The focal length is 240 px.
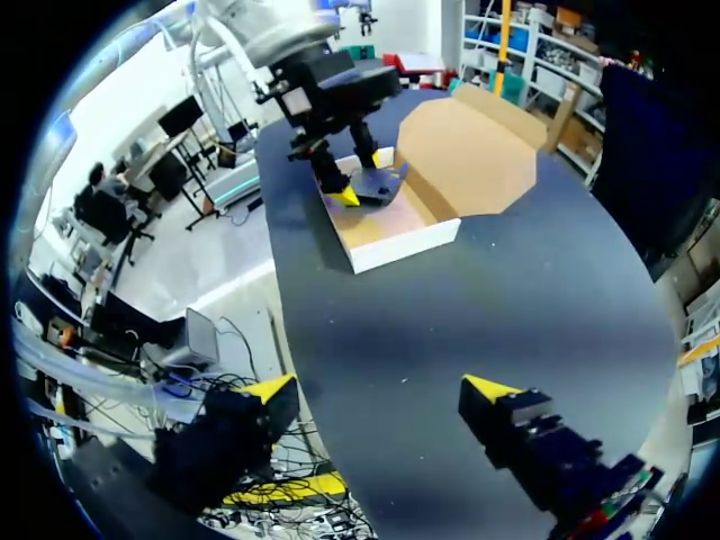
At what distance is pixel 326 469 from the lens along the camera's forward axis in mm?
720

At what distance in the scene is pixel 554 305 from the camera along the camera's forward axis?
0.825 ft

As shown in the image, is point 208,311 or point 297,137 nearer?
point 297,137

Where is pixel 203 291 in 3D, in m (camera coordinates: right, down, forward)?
(-1.105, 0.020, 1.208)

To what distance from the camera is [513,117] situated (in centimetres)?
21.5

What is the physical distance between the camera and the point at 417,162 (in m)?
0.322

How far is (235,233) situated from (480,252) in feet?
5.330

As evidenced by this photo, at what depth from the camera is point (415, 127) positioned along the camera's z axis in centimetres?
32.5

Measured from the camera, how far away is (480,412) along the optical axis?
0.253 ft

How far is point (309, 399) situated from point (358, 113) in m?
0.290

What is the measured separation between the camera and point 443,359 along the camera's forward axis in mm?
236

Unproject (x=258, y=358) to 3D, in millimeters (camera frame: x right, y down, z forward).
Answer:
(-516, 304, 906)

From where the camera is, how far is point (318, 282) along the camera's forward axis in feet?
0.946

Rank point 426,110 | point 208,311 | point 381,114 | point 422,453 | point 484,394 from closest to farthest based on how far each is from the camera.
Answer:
1. point 484,394
2. point 422,453
3. point 426,110
4. point 381,114
5. point 208,311

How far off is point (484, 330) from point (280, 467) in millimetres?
949

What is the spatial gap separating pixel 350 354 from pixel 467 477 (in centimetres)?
19.0

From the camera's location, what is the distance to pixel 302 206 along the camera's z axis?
35.8 centimetres

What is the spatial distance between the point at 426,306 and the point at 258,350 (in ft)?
2.990

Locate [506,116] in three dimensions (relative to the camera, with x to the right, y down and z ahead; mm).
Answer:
(179, -236, 221)

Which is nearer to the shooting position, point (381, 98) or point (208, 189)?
point (381, 98)

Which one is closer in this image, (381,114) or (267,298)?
(381,114)

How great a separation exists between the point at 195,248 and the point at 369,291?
182.2 cm

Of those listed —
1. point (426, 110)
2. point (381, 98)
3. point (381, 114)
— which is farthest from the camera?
point (381, 114)
